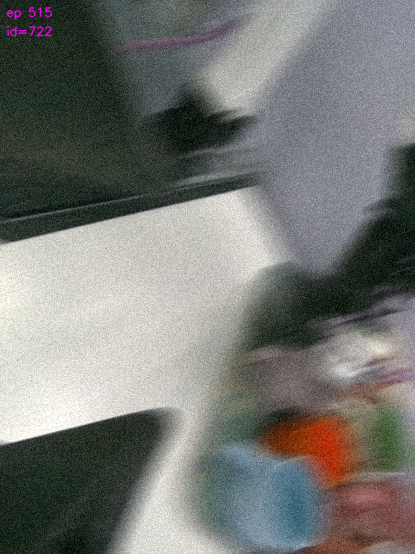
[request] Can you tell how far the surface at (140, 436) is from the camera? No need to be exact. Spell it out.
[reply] Five inches.
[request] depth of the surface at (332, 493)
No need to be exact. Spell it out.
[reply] Eighteen inches.
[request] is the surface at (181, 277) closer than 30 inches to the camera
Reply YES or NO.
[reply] YES.
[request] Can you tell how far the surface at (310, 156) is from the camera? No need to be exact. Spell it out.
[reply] Twenty-eight inches.
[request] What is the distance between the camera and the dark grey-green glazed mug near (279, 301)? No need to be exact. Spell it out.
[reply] Twenty-two inches.
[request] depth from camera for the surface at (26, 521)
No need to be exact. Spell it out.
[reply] Three inches.
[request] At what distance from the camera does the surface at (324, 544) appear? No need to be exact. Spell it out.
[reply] Seventeen inches.
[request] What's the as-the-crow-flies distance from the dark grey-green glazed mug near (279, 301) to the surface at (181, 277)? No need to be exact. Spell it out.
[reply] Six inches.
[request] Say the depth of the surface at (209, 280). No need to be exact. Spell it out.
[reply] Twenty-two inches.
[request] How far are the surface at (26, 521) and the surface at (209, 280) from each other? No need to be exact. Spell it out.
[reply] Nineteen inches.
